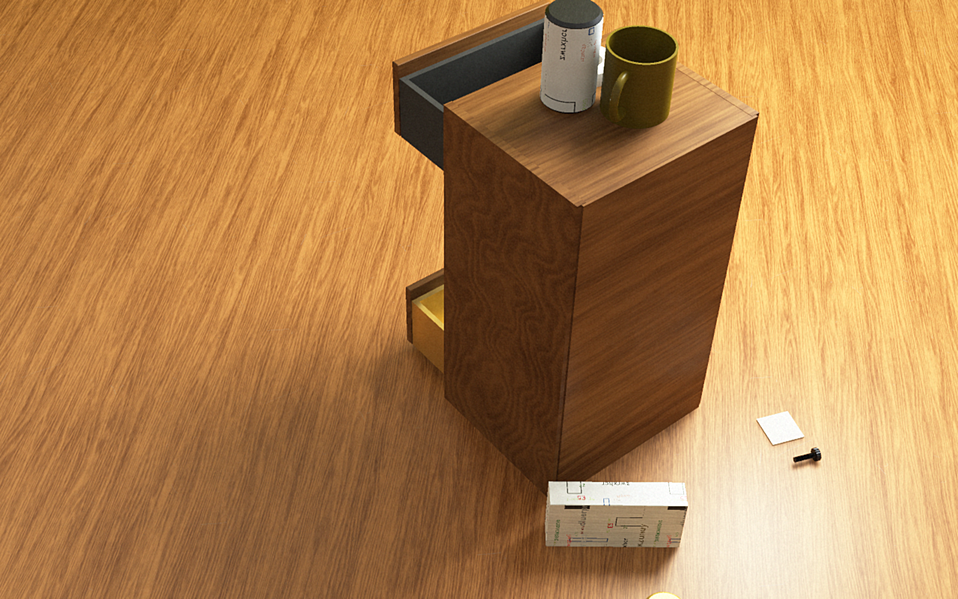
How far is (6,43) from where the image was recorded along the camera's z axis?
253.5 centimetres

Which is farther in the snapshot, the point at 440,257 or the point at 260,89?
the point at 260,89

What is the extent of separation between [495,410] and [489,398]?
1.8 centimetres

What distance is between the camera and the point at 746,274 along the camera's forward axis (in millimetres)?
2082

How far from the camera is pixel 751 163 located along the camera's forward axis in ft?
7.531

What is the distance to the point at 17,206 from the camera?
2174 mm

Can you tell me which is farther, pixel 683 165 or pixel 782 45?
pixel 782 45

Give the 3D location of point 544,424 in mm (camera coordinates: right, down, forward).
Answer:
(85, 161, 1664)

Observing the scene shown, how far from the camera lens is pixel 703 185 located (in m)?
1.526

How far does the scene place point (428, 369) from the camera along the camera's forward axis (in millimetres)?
1917

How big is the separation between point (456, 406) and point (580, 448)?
0.231 m

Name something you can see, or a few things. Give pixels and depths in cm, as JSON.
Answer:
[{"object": "bolt", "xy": [813, 454], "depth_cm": 179.5}, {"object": "box", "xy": [615, 514], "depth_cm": 164.3}]

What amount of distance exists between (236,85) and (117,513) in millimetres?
1002

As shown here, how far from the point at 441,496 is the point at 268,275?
0.525 metres

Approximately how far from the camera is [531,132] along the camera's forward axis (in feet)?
4.877

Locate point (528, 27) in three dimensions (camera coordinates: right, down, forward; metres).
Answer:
(0.065, -0.363, 1.715)

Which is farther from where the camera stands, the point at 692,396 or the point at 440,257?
the point at 440,257

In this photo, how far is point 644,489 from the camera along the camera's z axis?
1649mm
